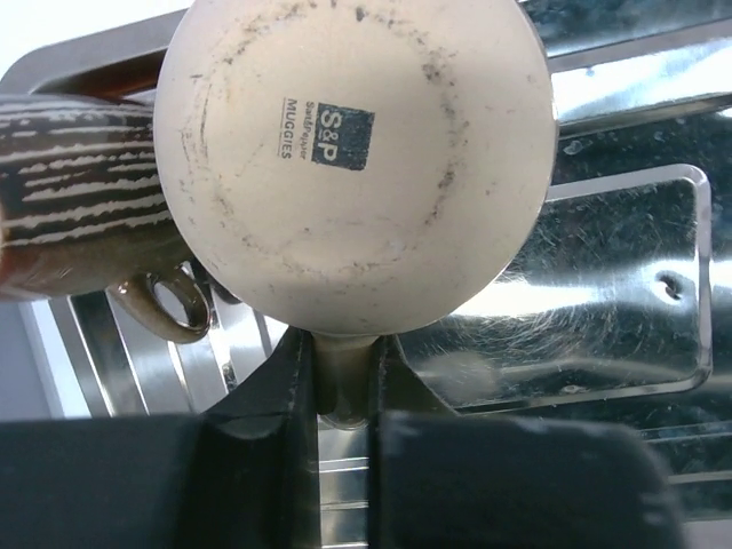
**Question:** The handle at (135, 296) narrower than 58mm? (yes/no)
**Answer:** Yes.

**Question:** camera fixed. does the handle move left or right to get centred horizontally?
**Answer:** Right.

